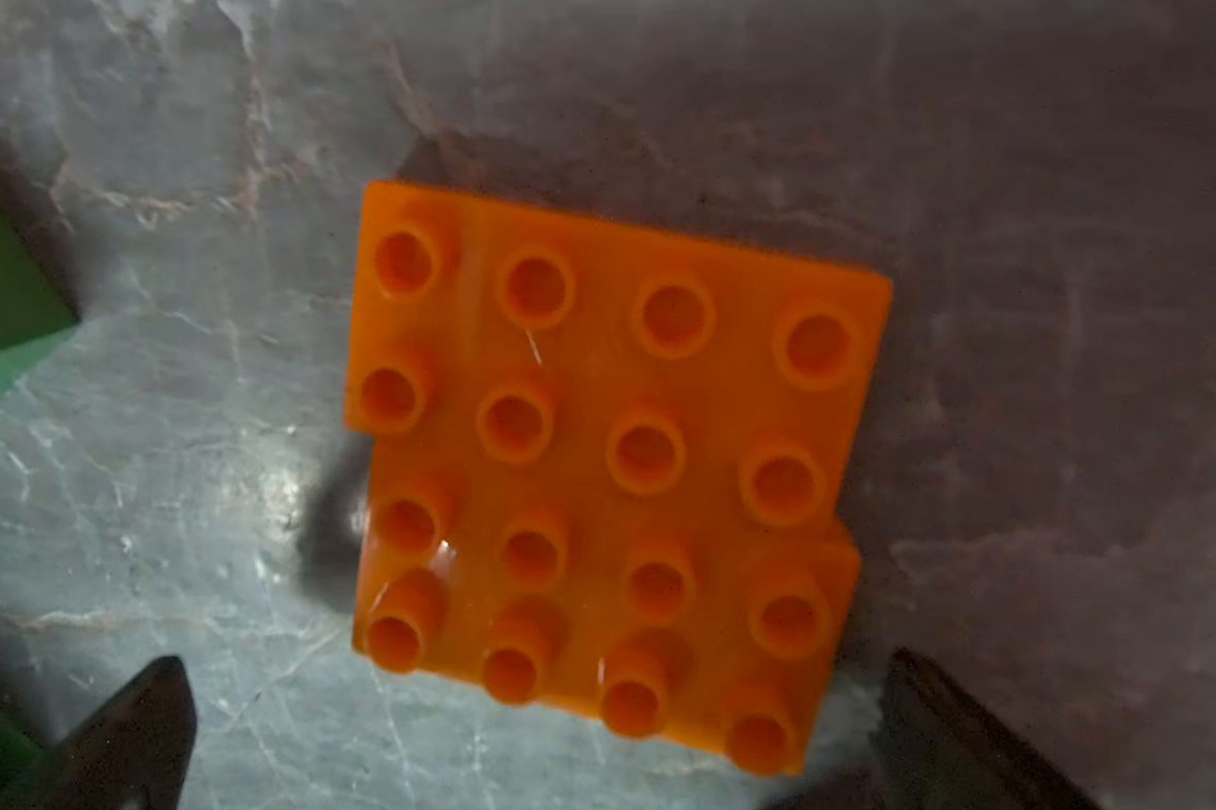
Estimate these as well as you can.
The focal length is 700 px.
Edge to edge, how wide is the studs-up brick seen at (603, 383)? Just about 6 centimetres.
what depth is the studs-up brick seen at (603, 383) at Around 9 centimetres.
